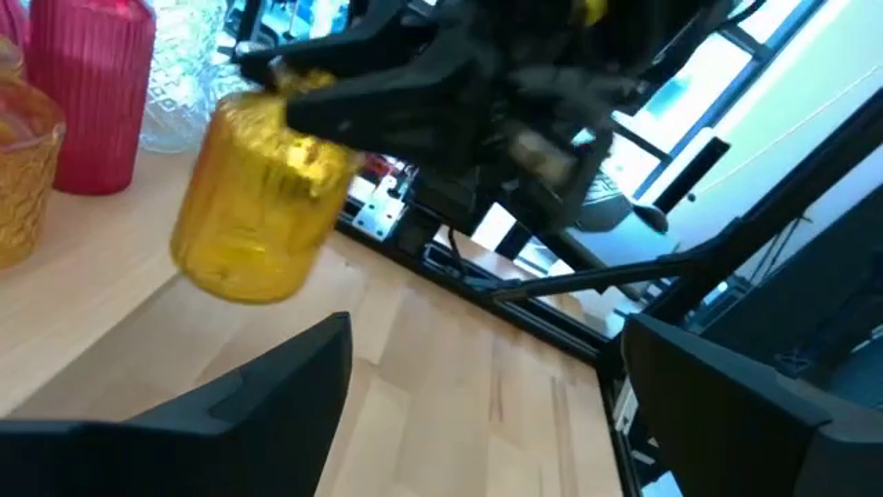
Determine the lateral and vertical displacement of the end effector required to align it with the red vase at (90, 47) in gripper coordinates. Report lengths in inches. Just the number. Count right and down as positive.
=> -7.5, -3.0
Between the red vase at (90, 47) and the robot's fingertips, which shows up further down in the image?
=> the robot's fingertips
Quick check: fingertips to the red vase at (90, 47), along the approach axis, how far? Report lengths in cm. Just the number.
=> 14.9
